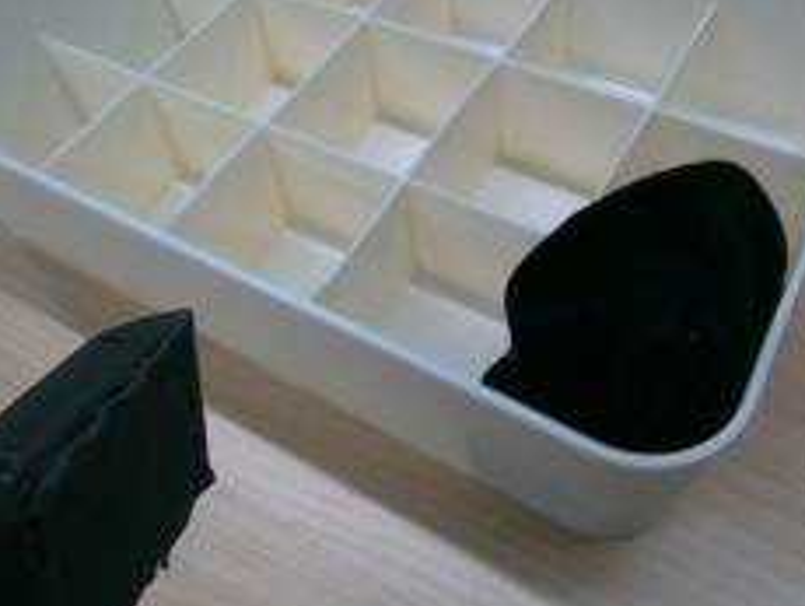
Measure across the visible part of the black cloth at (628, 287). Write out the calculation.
Physical size: about 5.8 cm
Opposite edges: (532, 249), (759, 340)
Size in the image = sqrt((759 - 532)^2 + (340 - 249)^2) = 245 px
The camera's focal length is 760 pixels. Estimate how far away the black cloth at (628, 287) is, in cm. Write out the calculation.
Distance from the camera = focal length * physical size / size in the image = 760 * 5.8 / 245 = 18.0 cm
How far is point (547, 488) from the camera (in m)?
0.196
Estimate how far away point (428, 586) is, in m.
0.218
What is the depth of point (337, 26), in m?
0.299
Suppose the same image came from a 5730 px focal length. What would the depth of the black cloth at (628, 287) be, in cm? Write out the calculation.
Distance from the camera = focal length * physical size / size in the image = 5730 * 5.8 / 245 = 135.6 cm
